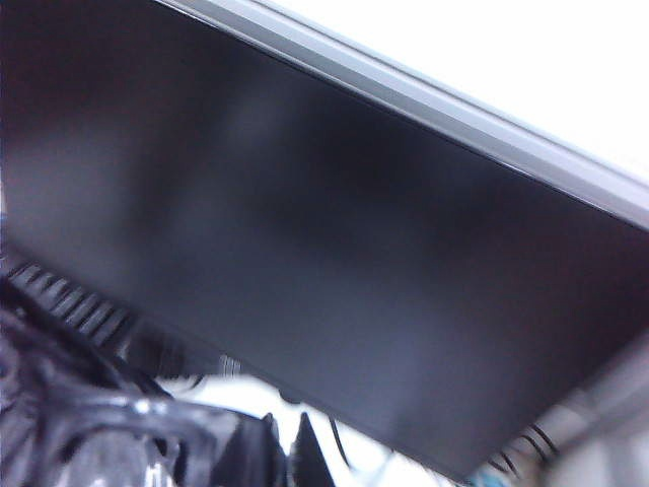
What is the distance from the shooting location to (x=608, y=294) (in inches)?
11.84

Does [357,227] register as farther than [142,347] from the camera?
No

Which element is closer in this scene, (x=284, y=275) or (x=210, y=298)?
(x=284, y=275)

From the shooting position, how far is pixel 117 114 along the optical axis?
35.3cm

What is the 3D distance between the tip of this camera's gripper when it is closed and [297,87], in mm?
242

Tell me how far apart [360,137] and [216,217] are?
14.5 cm

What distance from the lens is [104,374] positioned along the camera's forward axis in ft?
1.65

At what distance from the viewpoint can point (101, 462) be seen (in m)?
0.45

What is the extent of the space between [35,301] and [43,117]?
0.841 ft

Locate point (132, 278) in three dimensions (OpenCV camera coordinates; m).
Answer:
(-0.197, 0.036, 0.460)

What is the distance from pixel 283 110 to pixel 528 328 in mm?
232

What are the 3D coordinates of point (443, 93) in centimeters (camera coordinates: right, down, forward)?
(8.5, -11.1, 34.7)

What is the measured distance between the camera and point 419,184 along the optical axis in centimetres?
30.3

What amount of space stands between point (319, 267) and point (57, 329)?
34.6 cm

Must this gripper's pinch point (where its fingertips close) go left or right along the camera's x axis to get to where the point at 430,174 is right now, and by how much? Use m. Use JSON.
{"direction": "right", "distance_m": 0.073}

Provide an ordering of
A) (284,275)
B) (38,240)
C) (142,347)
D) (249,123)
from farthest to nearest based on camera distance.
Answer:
(142,347) > (38,240) > (284,275) > (249,123)

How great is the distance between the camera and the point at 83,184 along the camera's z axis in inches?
16.08

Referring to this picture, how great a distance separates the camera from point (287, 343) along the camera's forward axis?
43.6 centimetres

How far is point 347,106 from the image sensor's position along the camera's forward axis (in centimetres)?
29.1

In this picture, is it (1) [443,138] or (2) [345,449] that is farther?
(2) [345,449]

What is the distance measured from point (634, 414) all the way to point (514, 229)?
42.5cm

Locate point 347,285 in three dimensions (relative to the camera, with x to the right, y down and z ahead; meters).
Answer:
(0.014, 0.035, 0.371)

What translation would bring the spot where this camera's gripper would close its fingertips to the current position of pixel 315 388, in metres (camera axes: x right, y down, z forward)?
(-0.005, 0.108, 0.365)

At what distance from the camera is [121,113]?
13.85 inches

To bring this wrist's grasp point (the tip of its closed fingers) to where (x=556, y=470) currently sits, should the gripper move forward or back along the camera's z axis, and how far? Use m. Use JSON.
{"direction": "back", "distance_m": 0.018}

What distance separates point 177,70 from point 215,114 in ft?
0.12

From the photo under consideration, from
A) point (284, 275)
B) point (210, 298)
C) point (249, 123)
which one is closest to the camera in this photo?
point (249, 123)
